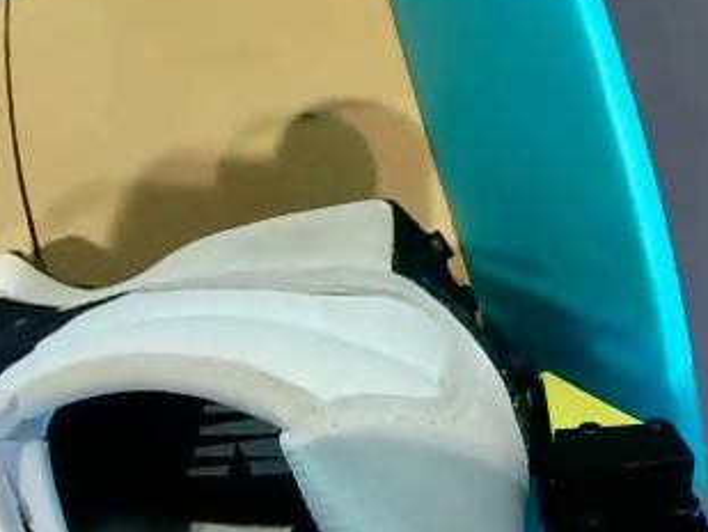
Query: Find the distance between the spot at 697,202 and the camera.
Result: 257 mm.
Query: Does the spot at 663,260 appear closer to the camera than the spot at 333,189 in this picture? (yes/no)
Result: Yes.
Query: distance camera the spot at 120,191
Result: 210 mm.
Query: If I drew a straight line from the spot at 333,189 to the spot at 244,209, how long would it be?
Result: 43 mm.
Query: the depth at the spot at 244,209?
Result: 218 mm.
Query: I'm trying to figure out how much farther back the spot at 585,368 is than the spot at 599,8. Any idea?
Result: 60 mm.
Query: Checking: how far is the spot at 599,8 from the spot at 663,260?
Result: 66 mm.
